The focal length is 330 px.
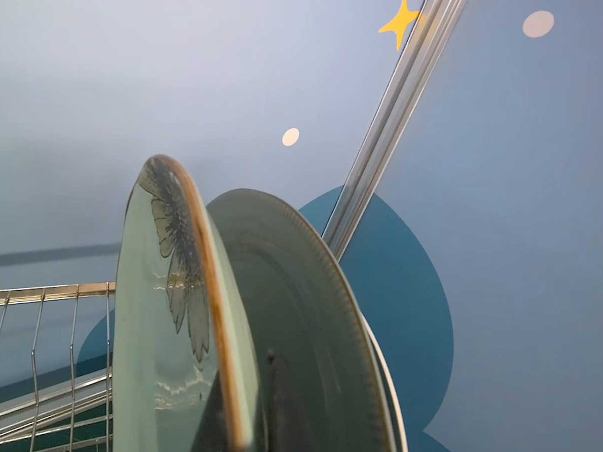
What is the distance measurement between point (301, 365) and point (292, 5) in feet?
1.04

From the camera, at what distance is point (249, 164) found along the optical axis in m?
0.42

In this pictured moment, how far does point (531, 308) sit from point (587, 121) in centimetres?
19.9

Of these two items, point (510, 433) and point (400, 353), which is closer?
point (510, 433)

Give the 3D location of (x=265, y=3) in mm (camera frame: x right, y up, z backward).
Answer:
(-35, 201, -303)

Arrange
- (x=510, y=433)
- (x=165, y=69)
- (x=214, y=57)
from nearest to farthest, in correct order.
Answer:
(x=165, y=69)
(x=214, y=57)
(x=510, y=433)

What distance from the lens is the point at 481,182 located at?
46.5 cm

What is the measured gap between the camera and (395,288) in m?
0.58

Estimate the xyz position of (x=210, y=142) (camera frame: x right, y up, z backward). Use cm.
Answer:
(-10.5, 9.0, -36.2)

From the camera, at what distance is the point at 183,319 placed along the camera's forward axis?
0.575 feet

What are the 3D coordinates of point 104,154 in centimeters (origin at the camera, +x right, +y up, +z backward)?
(-19.1, 6.5, -29.2)

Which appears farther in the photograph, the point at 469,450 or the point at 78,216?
the point at 469,450

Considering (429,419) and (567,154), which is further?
(429,419)

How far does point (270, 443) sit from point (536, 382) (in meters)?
0.49

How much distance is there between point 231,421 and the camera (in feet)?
0.23

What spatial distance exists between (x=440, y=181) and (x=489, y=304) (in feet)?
0.51

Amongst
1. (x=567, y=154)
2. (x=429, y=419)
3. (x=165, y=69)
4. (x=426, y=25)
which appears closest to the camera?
(x=165, y=69)

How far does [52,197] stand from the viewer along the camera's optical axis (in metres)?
0.28

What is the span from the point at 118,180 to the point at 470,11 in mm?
459

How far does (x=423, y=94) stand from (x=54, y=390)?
2.024 ft

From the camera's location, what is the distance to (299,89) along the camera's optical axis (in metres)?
0.40

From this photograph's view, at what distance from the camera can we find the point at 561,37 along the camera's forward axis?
0.39 metres

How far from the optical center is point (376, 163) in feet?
1.81
